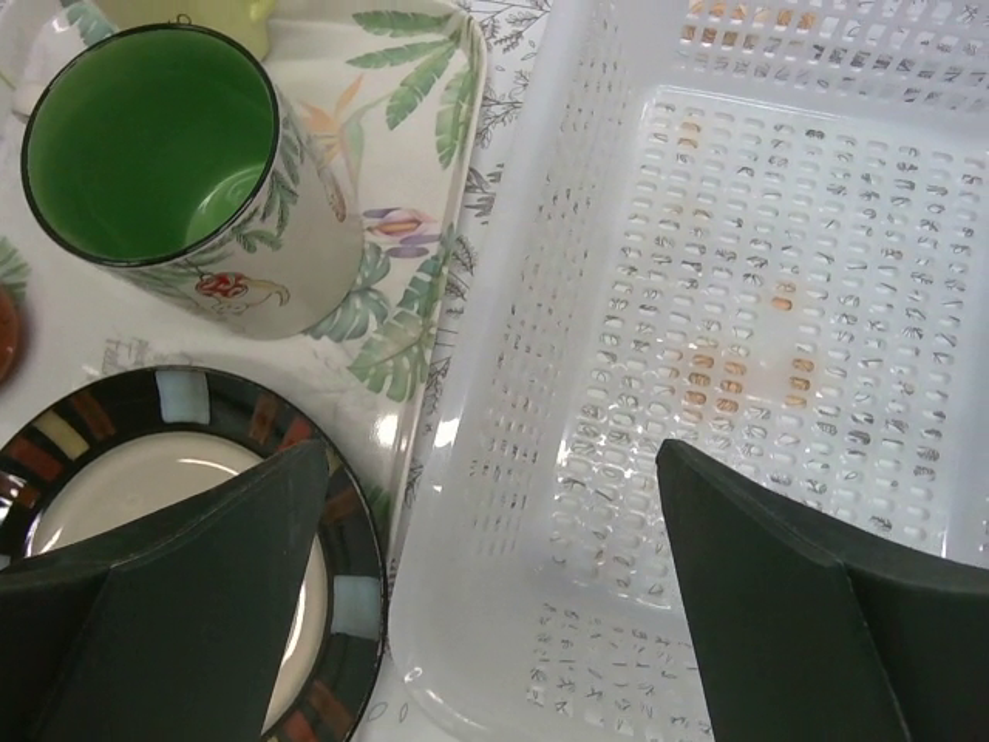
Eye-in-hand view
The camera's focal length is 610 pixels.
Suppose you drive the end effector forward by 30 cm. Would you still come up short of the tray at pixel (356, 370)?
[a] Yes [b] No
b

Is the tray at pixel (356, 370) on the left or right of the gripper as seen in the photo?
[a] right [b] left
b

